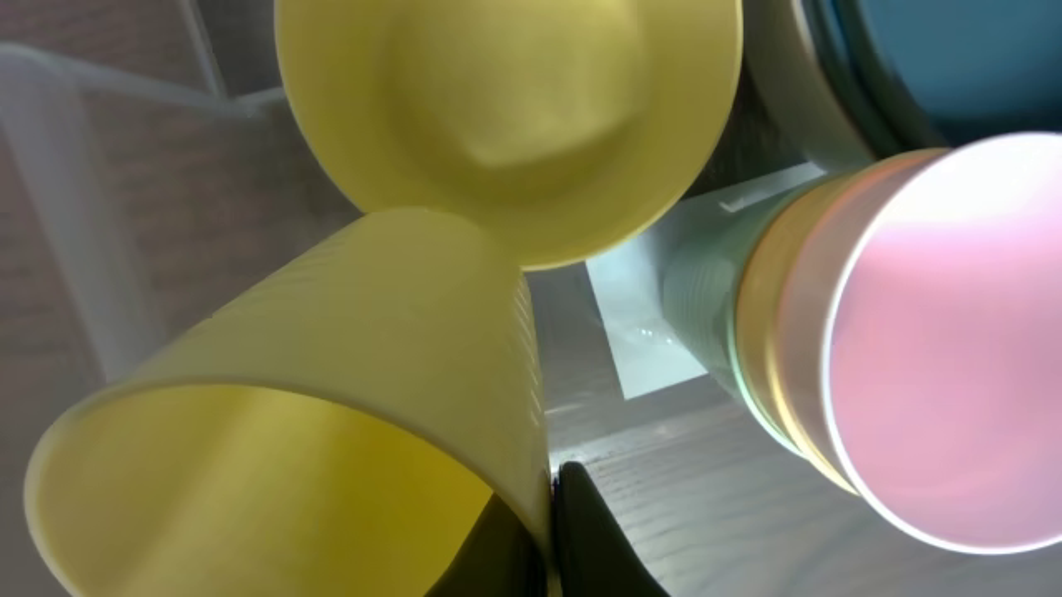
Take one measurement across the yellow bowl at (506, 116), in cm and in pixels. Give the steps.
Real span: about 10.9 cm
Edges: (302, 134), (720, 134)
Span in pixels = 720 - 302 = 418 px
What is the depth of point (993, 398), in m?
0.128
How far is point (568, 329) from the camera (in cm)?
21.9
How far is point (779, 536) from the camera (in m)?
0.240
